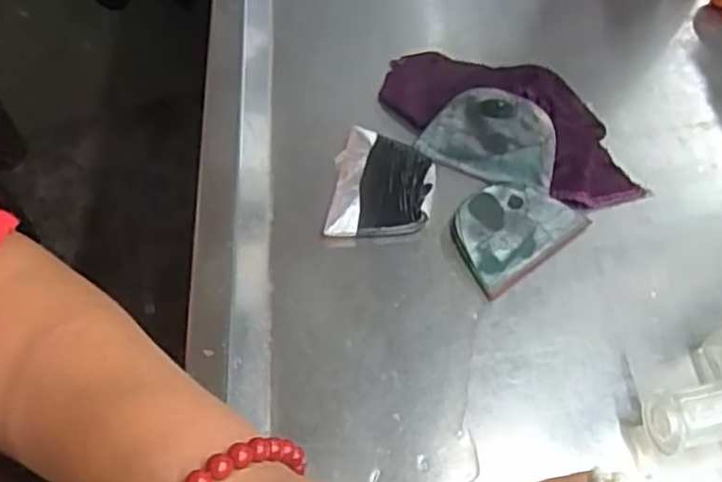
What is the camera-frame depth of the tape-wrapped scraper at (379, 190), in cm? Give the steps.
Opposite edges: (334, 184), (435, 183)
Actual size across the line of sight ≈ 6.2 cm
Size in pixels = √((435 - 334)² + (184 - 183)²) = 101 px
Focal length ≈ 680 px
Depth = focal length × actual size / size in pixels = 680 × 6.2 / 101 = 41.7 cm
